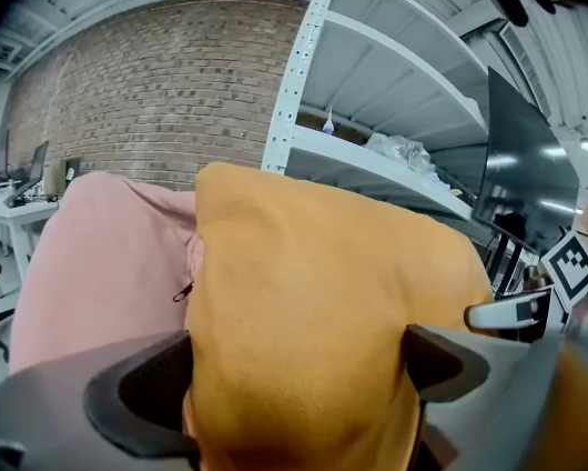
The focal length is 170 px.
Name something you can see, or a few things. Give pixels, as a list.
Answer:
- brick wall [141,82]

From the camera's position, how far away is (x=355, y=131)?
95.5 centimetres

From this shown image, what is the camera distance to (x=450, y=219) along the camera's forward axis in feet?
2.339

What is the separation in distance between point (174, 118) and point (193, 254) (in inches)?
45.43

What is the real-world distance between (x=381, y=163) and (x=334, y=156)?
0.129 metres

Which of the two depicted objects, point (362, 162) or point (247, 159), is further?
point (247, 159)

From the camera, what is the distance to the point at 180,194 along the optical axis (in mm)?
155

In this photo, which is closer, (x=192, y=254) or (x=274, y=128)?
(x=192, y=254)

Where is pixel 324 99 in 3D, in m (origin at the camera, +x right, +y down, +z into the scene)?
(0.149, -0.722, 0.754)

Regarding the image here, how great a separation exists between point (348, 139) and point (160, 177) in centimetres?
118.9

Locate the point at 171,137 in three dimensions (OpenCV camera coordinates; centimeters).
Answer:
(-73.4, -59.9, 82.1)

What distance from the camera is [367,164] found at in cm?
37.8

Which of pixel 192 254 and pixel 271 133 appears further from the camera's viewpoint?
pixel 271 133

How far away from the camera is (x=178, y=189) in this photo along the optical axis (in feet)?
2.960

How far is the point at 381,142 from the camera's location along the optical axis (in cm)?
40.3

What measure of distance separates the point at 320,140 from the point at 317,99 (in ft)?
2.180

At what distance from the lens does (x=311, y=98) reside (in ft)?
2.525

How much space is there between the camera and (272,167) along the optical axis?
0.350 meters
